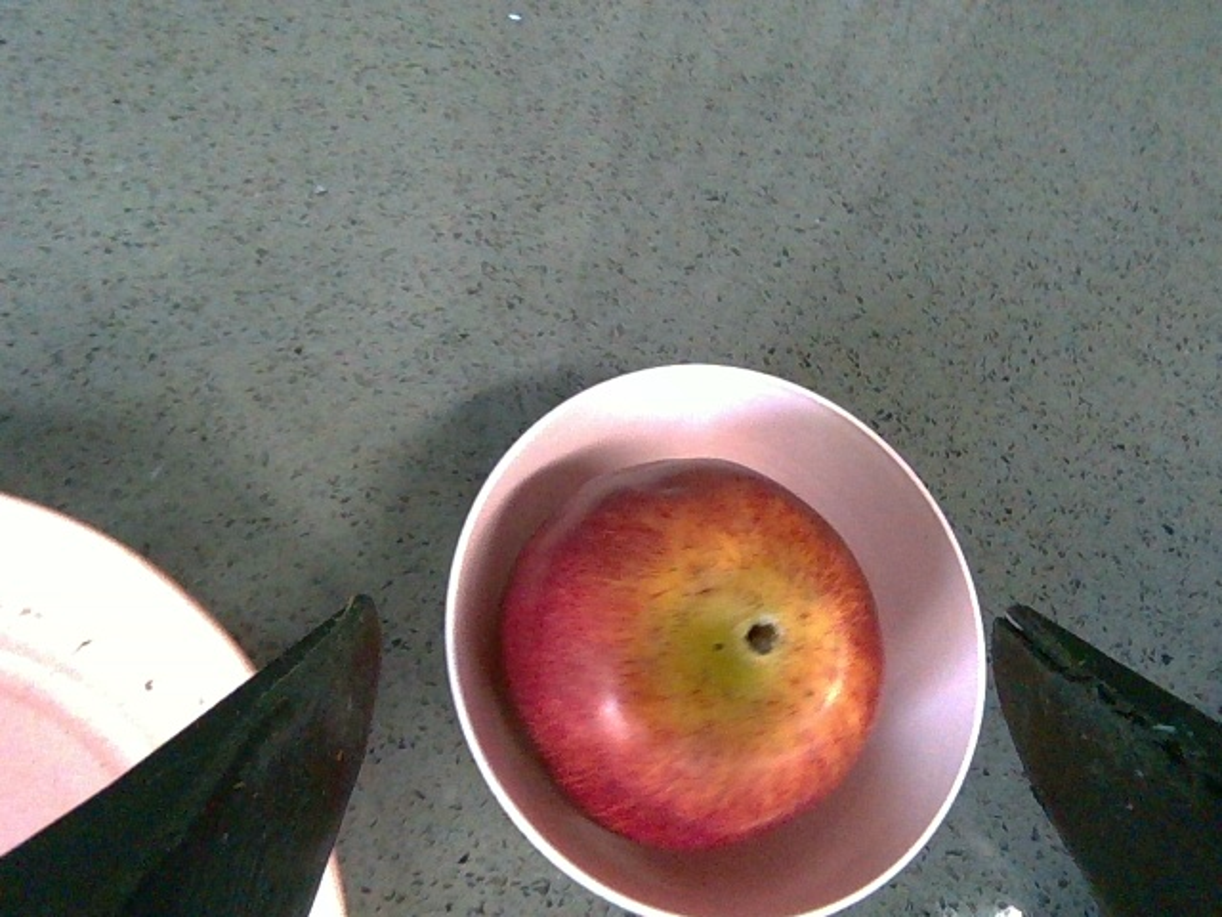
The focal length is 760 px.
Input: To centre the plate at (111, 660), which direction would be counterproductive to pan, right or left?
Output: right
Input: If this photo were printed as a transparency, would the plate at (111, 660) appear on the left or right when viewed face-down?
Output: right
